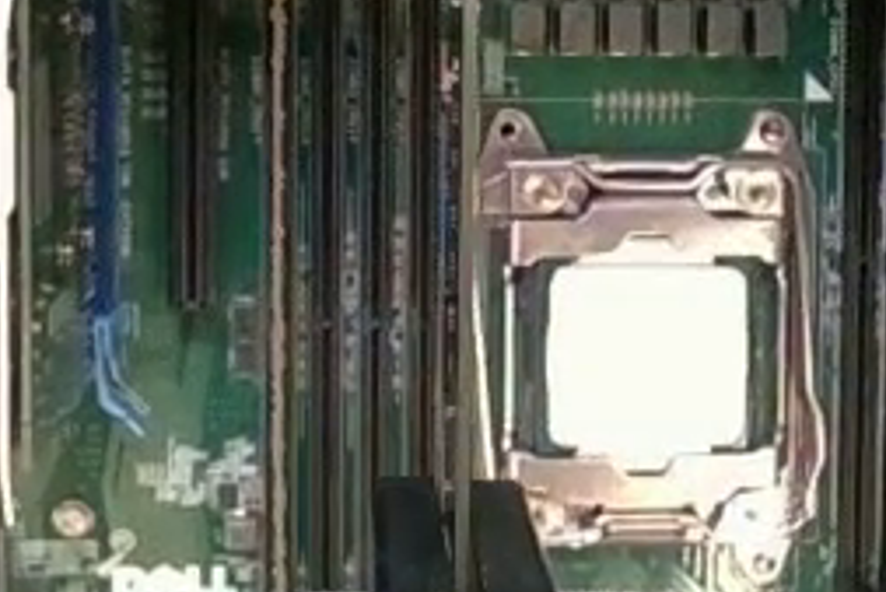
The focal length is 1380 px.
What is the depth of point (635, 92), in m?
0.294
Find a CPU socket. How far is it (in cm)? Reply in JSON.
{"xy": [653, 292], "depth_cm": 28.9}
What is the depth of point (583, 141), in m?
0.294
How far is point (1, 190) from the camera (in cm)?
22.0
